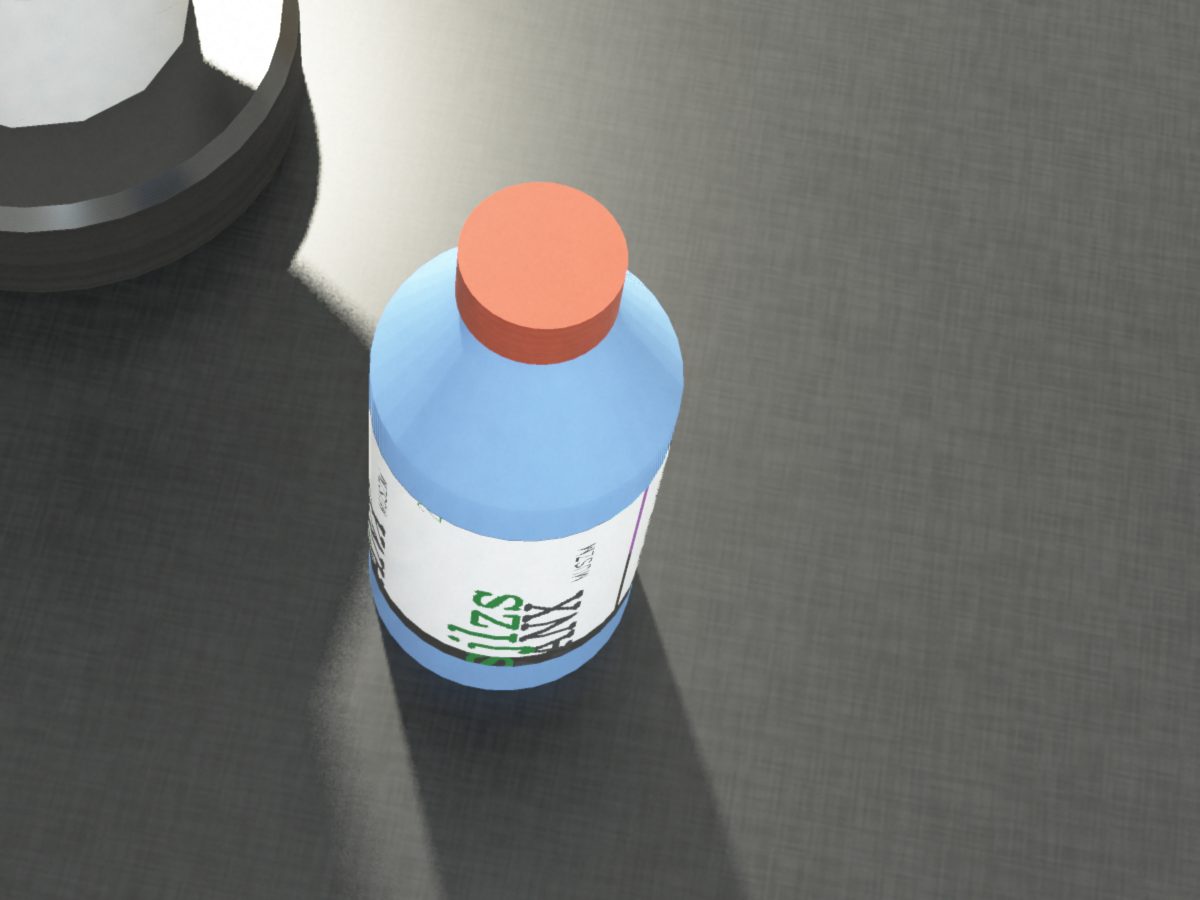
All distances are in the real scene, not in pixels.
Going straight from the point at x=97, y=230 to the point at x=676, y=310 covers 14.0 cm.
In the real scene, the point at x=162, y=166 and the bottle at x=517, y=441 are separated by 14.9 cm, point to point.
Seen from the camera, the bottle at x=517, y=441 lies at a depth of 41.0 cm.
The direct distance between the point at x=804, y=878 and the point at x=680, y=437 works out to 11.0 cm.
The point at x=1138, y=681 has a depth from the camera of 51.9 cm.
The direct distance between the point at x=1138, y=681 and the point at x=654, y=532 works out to 11.7 cm.
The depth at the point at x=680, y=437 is 53.6 cm.
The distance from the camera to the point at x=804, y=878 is 49.1 cm.
